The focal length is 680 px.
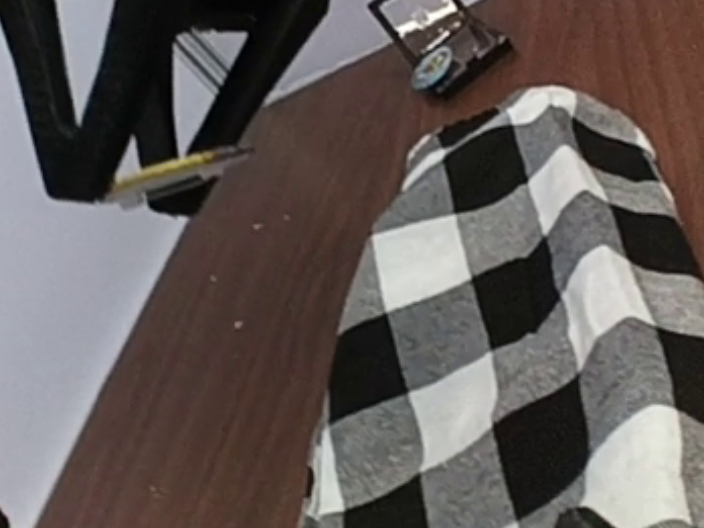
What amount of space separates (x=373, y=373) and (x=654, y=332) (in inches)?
5.00

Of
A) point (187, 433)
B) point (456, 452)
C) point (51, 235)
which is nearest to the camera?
point (456, 452)

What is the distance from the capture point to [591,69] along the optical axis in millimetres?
422

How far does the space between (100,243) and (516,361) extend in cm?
49.4

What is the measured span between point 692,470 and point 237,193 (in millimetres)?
548

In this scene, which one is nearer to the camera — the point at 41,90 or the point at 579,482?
the point at 41,90

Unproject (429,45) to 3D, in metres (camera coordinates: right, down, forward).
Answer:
(0.069, -0.186, 0.562)

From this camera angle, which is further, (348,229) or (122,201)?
(348,229)

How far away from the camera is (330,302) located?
0.447 meters

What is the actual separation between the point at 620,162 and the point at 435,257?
10.1 cm

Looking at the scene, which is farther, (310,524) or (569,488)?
(310,524)

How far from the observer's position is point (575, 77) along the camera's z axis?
429mm

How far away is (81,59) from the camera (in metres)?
0.666

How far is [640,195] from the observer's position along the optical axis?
0.913ft

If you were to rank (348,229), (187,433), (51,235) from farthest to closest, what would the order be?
(51,235) > (348,229) > (187,433)

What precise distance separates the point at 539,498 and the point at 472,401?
0.059m

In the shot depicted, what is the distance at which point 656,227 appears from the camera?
0.257 m

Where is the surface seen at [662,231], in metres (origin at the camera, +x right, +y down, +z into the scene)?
(0.124, -0.011, 0.255)

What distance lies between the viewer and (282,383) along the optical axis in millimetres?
423

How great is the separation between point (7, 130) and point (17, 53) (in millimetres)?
514

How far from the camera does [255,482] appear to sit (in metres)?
0.376

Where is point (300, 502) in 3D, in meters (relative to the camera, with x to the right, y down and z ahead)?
(-0.025, 0.127, 0.347)

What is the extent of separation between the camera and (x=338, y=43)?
29.20 inches
